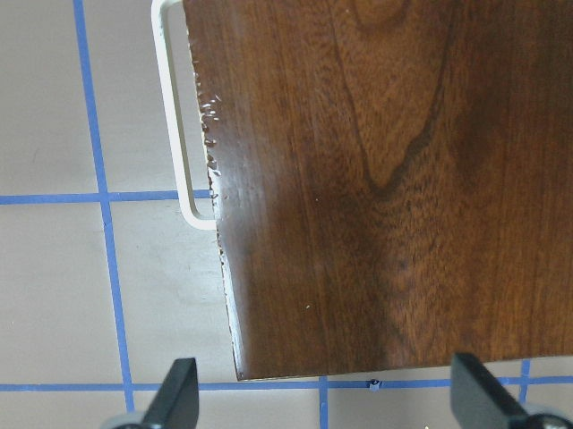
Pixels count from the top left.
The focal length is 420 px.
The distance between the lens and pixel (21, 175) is 46 centimeters.
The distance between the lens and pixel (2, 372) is 51 centimeters.
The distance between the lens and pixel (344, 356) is 26 centimeters.
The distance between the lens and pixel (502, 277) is 24 centimeters.
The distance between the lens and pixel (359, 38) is 22 centimeters.
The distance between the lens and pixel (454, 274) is 24 centimeters.
